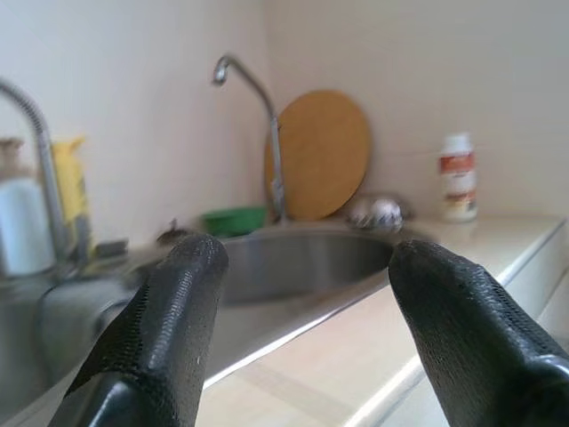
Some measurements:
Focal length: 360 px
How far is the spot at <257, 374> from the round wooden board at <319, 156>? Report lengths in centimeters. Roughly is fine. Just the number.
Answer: 63
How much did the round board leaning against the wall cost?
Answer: The photo can't show that.
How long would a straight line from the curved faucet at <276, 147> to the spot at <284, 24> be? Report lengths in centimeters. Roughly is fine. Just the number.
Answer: 29
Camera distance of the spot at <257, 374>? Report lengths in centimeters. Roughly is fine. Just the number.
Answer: 20
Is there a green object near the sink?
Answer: Yes, there is.
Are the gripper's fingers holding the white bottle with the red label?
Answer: No, the bottle is standing on the counter in the background.
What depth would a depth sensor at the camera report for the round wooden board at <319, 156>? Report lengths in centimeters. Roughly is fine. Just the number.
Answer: 79
